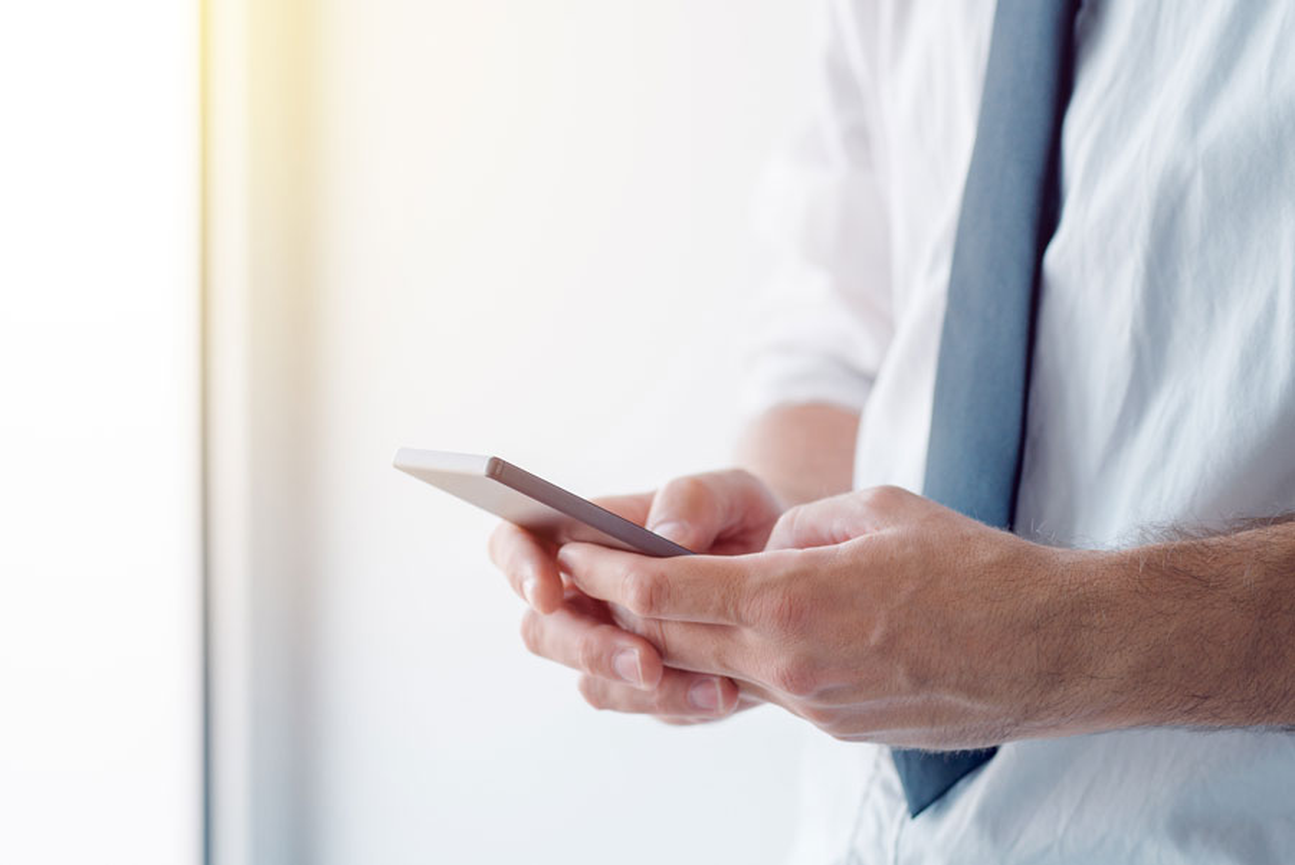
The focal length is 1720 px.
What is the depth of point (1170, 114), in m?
0.618
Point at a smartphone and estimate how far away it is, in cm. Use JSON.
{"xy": [530, 500], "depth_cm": 56.5}
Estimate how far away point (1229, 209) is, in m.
0.604
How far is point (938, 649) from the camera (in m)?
0.540
